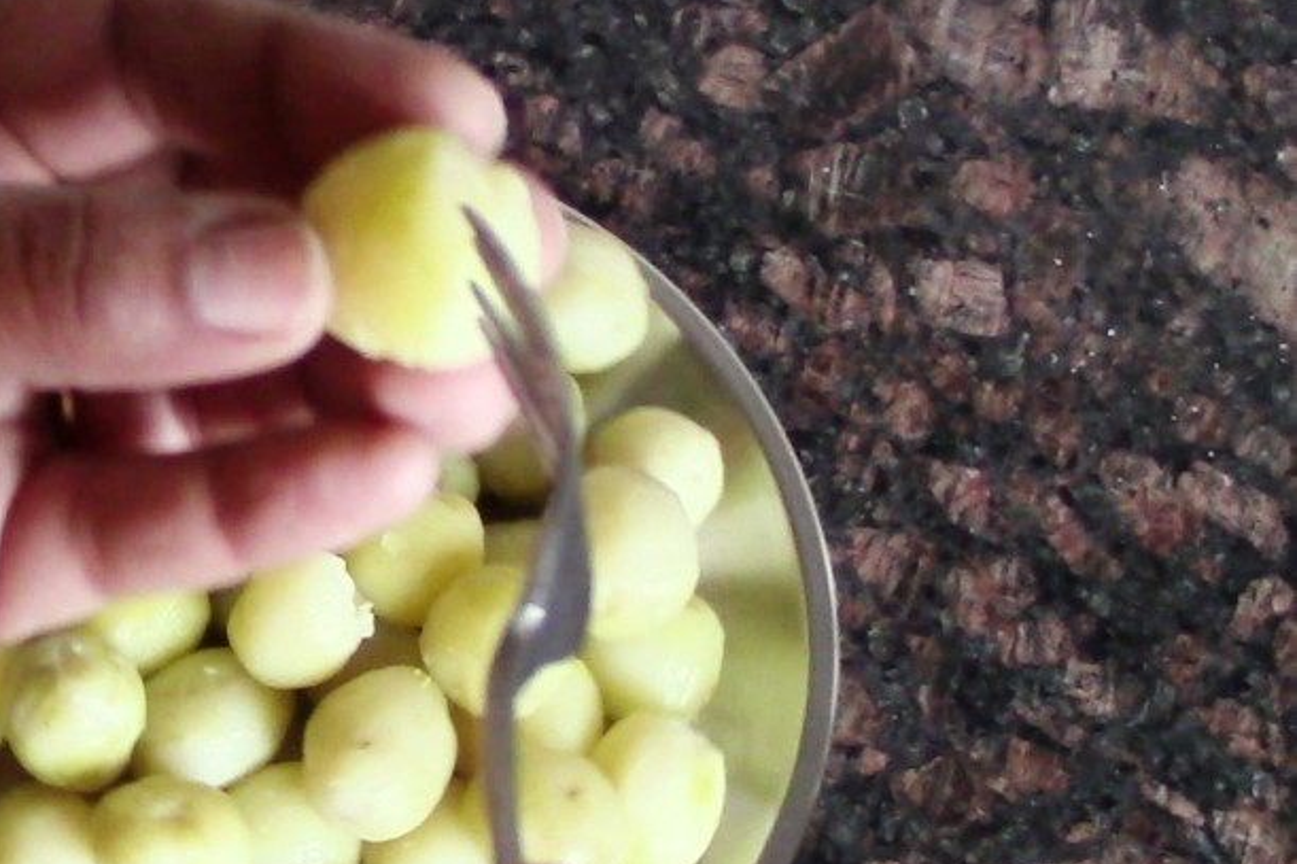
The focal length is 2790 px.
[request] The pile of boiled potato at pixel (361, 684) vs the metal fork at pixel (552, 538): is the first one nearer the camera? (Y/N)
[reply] N.
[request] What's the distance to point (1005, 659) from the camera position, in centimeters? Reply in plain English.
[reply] Looking through the camera, point (1005, 659) is about 60.7 centimeters away.
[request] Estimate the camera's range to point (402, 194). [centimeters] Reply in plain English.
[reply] Point (402, 194) is at a depth of 47.4 centimeters.
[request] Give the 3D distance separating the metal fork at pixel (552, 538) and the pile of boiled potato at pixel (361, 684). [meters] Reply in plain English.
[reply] Going straight from the metal fork at pixel (552, 538) to the pile of boiled potato at pixel (361, 684) covers 0.126 meters.
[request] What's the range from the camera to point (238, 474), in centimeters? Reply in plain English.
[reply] The distance between the lens and point (238, 474) is 54.4 centimeters.
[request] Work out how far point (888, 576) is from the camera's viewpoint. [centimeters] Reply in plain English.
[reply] The camera sees point (888, 576) at a depth of 61.3 centimeters.
